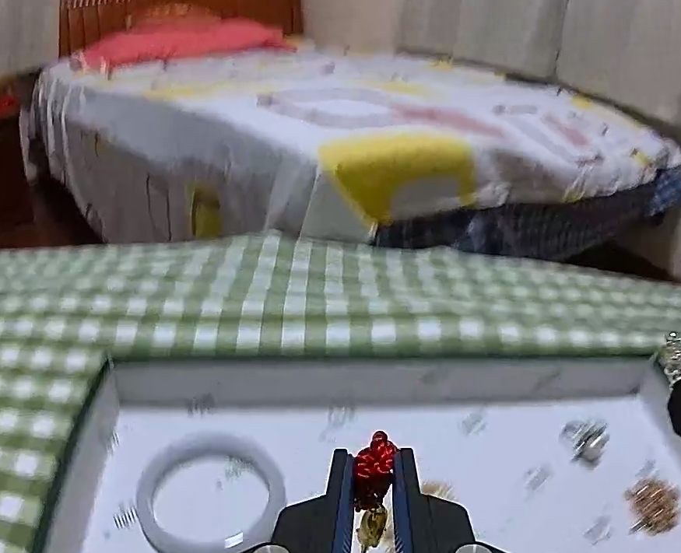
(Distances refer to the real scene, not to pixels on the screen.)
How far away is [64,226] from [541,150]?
1638 millimetres

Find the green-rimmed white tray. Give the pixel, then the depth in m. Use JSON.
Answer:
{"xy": [66, 505], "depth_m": 0.163}

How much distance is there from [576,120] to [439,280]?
0.917 metres

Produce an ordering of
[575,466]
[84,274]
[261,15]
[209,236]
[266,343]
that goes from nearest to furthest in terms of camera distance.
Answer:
[575,466] < [266,343] < [84,274] < [209,236] < [261,15]

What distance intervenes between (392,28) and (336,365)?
7.436 feet

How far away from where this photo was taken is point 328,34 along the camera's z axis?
2440 millimetres

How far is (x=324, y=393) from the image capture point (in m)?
0.248

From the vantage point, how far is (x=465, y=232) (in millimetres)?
585

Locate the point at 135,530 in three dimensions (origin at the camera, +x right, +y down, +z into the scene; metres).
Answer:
(-0.094, 0.108, 0.178)

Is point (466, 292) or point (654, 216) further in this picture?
point (654, 216)

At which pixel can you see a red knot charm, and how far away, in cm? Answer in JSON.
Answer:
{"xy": [374, 460], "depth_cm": 12.2}

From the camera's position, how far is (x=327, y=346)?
292 mm

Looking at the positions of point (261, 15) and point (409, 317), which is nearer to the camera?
point (409, 317)

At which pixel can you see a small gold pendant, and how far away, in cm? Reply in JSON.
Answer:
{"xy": [372, 527], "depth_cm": 12.2}

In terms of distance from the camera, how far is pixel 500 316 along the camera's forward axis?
0.325m

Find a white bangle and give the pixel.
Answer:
(213,512)

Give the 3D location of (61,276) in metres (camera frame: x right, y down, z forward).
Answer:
(-0.250, -0.008, 0.379)

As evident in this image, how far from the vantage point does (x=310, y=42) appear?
8.110 feet

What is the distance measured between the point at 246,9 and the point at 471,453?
2680 mm

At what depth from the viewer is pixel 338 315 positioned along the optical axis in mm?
319

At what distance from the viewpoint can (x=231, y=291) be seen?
0.351 m
